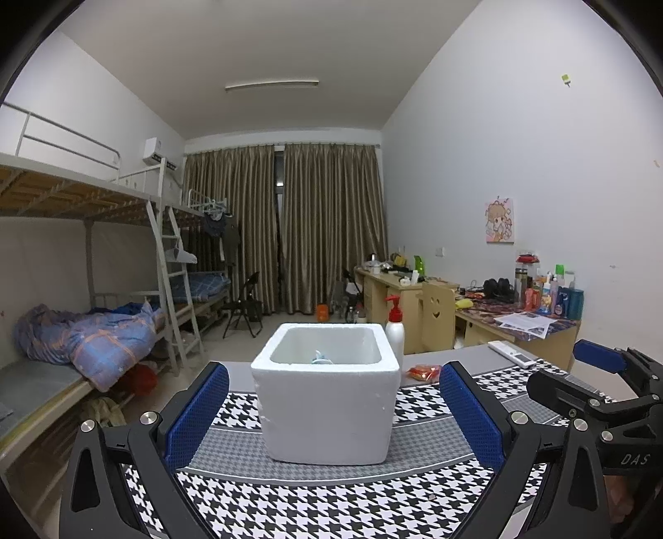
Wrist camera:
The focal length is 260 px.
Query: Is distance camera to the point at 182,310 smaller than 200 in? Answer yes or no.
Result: yes
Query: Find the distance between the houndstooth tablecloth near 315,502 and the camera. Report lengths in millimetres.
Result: Somewhere near 226 mm.
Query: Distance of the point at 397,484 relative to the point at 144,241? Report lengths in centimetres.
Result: Best guess: 352.7 cm.
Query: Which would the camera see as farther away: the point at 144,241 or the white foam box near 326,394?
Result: The point at 144,241 is farther.
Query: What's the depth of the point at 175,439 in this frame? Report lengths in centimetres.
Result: The camera is 6.0 cm from the point at 175,439.
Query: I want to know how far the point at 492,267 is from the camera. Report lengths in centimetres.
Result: Somewhere near 154.9 cm.
